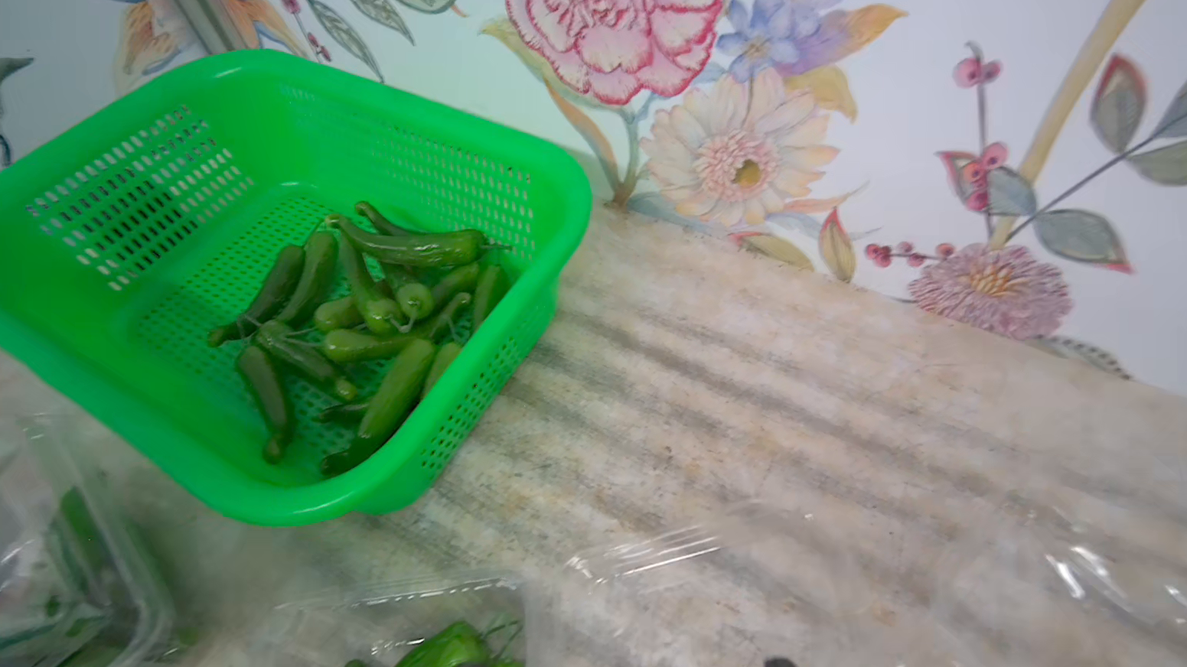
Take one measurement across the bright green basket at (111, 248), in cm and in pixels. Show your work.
True size ~ 27.6 cm
Opposite edges: (123, 437), (382, 86)
Apparent size = sqrt((382 - 123)**2 + (437 - 86)**2) = 436 px
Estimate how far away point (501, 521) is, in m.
0.316
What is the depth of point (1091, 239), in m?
0.297
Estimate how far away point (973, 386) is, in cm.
35.2
